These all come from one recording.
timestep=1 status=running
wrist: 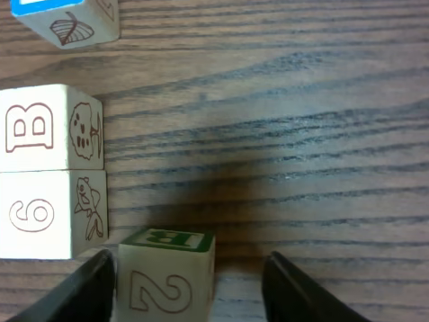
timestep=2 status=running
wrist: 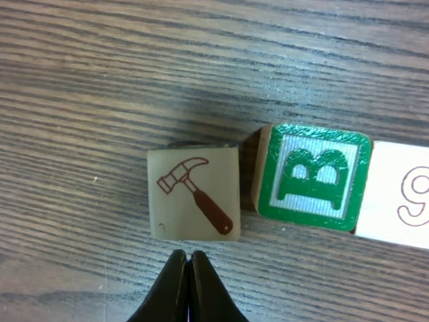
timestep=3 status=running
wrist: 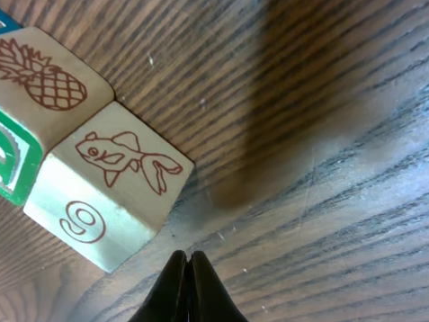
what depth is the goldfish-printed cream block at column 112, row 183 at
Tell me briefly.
I'd estimate 6.6 cm.

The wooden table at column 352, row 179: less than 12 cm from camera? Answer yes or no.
yes

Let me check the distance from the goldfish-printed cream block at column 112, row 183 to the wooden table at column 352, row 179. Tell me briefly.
~6.1 cm

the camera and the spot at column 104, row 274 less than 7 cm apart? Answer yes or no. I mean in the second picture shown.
no

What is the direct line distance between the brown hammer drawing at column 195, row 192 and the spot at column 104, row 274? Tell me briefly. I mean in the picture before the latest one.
7.1 cm

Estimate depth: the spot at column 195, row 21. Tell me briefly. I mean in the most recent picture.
6.7 cm from the camera.

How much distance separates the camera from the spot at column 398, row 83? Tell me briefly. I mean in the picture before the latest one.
About 11.5 cm from the camera.

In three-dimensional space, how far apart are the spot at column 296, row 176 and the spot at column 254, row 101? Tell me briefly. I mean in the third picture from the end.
Around 3.4 cm, point to point.

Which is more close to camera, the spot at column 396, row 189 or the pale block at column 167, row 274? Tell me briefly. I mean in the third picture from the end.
The pale block at column 167, row 274, it seems.

